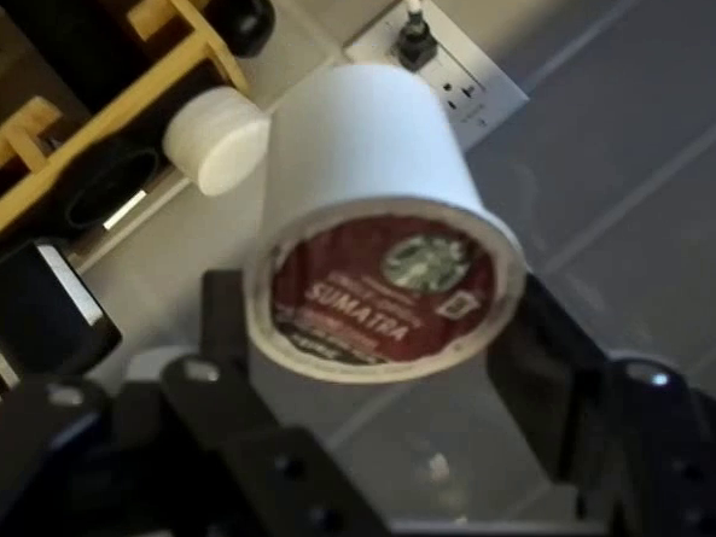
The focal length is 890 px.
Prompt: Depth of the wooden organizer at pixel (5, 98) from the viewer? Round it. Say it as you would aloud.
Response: Twenty-two inches.

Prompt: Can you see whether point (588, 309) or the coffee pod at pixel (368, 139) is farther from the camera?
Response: Point (588, 309).

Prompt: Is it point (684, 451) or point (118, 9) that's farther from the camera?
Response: Point (118, 9).

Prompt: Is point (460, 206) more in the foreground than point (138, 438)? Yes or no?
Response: No.

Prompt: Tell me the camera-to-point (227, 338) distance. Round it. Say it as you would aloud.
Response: Five inches.

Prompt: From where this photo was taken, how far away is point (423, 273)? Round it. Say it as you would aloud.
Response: Six inches.

